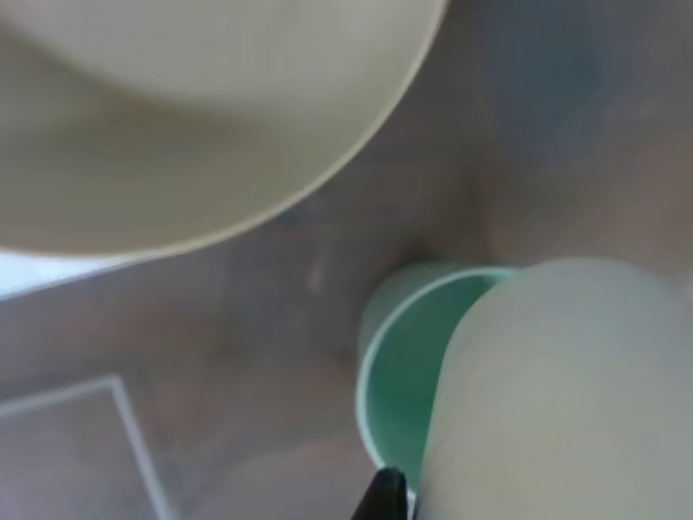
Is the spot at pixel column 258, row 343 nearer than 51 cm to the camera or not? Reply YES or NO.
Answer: YES.
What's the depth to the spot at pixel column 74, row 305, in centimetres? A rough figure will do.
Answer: 25 cm.
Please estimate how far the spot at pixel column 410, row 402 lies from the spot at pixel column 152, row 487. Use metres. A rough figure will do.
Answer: 0.11 m.
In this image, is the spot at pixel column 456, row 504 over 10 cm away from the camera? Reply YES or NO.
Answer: NO.
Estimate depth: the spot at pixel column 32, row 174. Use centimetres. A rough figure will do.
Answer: 19 cm.
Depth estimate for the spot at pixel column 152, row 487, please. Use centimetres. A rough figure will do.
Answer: 26 cm.
